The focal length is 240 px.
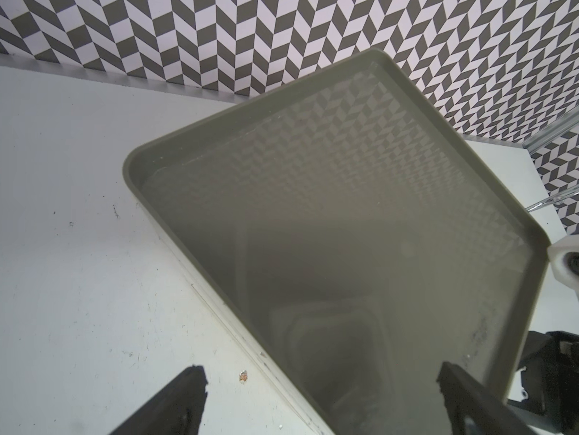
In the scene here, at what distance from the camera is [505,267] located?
0.521 feet

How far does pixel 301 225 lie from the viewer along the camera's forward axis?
0.130 metres

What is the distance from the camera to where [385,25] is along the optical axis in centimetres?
36.2

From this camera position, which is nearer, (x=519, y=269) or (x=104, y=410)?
(x=519, y=269)

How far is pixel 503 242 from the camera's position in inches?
6.54

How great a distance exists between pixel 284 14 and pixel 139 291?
0.371 metres

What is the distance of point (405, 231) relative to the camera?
0.479ft

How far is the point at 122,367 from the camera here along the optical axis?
250 mm

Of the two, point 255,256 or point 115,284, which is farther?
point 115,284

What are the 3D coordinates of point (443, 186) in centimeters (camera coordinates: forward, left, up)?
(16.7, -11.0, 2.0)

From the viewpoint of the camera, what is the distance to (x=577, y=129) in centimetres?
58.9

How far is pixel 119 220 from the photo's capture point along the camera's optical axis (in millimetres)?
302

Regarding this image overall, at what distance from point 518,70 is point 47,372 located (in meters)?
0.824

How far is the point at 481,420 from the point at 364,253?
0.078 meters

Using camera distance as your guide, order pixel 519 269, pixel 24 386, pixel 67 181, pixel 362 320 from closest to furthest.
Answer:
1. pixel 362 320
2. pixel 519 269
3. pixel 24 386
4. pixel 67 181

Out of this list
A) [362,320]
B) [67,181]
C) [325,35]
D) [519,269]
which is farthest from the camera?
[325,35]

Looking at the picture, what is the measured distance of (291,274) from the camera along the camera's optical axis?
12.2cm

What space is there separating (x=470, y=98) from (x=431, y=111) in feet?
1.524

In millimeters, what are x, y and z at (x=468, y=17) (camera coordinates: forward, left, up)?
(366, -274, 285)

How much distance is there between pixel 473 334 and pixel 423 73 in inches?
18.01

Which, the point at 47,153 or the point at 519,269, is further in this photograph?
the point at 47,153

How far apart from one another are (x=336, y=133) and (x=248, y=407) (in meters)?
0.280

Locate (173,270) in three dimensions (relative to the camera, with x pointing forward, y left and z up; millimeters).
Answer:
(296, 136, -61)
